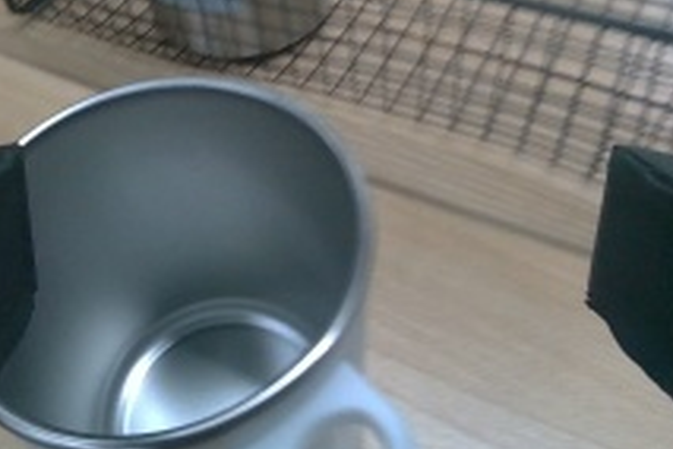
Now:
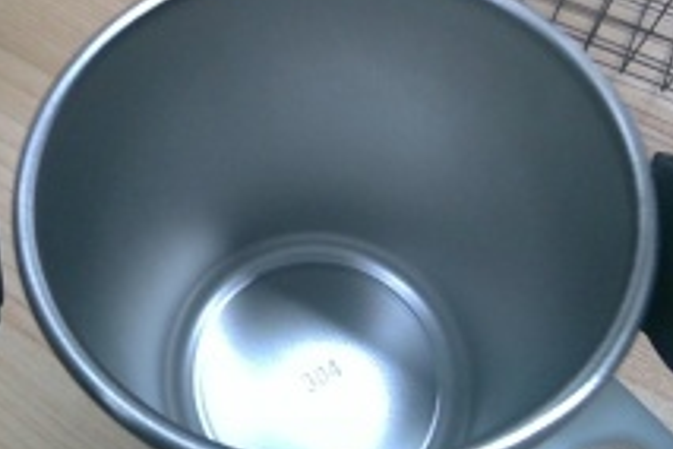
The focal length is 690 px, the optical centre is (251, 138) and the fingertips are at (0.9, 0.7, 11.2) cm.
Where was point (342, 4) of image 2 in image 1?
[182, 122]
